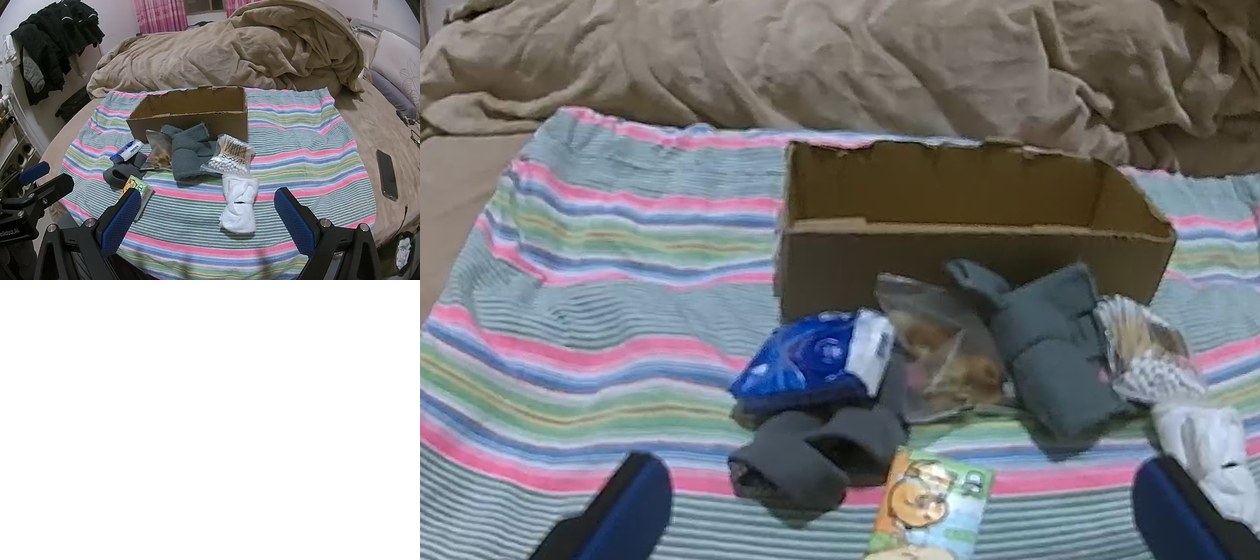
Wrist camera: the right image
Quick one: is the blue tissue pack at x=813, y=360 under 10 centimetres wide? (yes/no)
Yes.
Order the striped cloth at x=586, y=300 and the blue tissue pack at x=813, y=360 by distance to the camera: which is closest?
The blue tissue pack.
